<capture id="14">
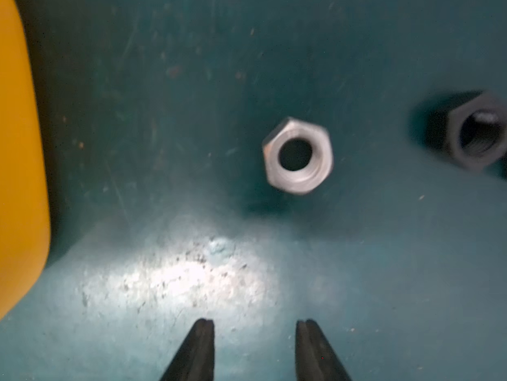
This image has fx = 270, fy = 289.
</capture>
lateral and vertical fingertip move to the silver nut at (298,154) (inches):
right 0.8, up 1.8
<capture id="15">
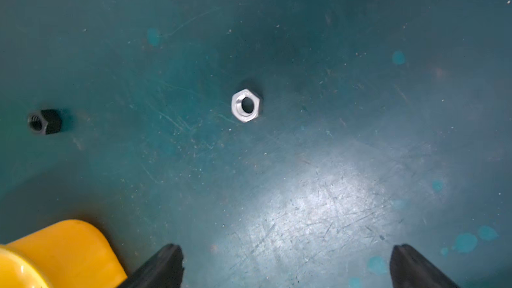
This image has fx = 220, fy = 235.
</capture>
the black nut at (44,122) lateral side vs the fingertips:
left
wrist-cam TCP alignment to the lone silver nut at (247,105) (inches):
left 1.1, up 1.0
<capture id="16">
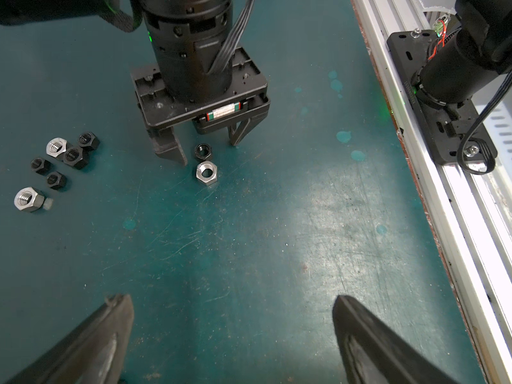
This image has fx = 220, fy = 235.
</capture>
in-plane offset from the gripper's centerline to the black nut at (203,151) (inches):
left 1.4, up 0.1
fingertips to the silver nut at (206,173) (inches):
7.0
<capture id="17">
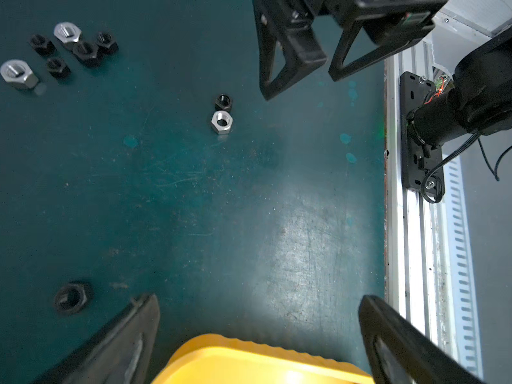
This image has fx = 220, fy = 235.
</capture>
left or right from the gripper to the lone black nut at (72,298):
left
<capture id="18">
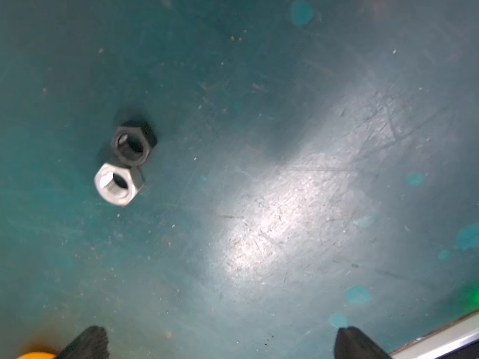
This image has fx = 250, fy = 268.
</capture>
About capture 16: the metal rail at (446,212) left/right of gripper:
right
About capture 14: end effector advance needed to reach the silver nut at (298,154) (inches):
1.7
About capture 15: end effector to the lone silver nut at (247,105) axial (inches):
4.8
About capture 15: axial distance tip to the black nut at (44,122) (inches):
5.3
